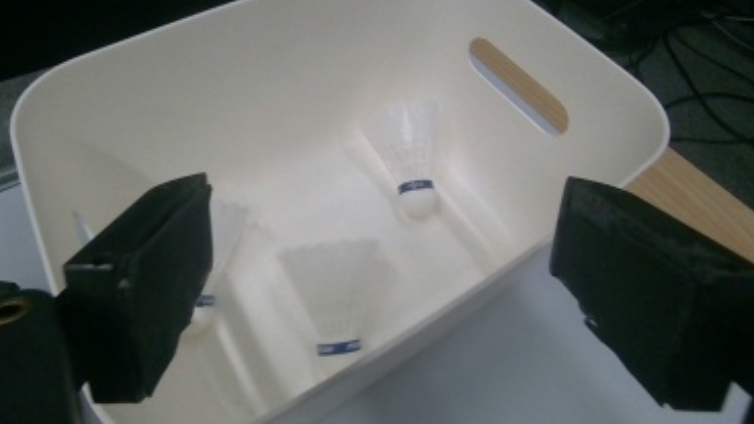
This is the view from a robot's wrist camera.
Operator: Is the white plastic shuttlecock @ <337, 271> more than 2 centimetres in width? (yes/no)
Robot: yes
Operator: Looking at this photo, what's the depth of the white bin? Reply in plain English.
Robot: Roughly 27.7 centimetres.
